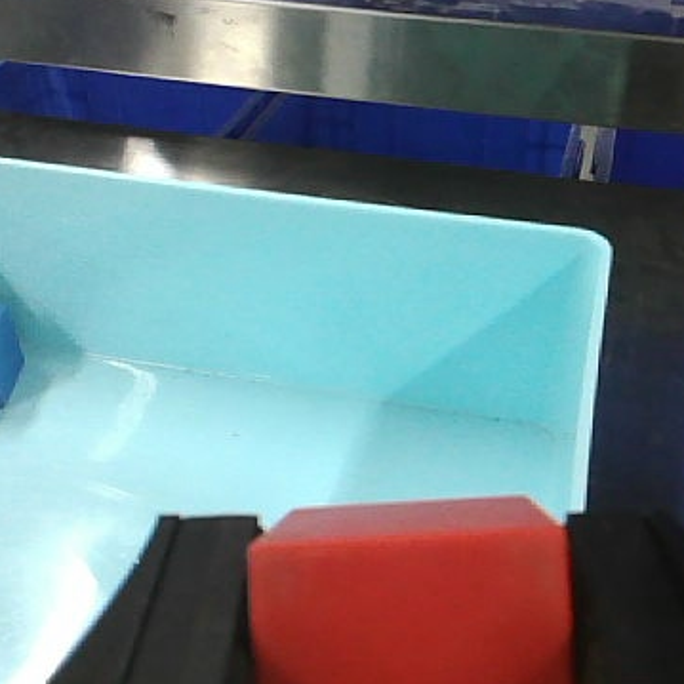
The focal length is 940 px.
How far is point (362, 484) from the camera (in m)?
0.40
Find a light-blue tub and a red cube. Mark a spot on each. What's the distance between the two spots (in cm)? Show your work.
Light-blue tub: pixel (244, 351), depth: about 44.2 cm
Red cube: pixel (414, 620), depth: about 9.2 cm
Difference in the image plane: about 7.8 cm
Depth difference = 44.2 - 9.2 = 35.0 cm
Total distance = sqrt(difference in the image plane^2 + depth difference^2) = sqrt(7.8^2 + 35.0^2) = 35.9 cm
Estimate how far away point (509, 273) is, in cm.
38.8
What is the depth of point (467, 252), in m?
0.39
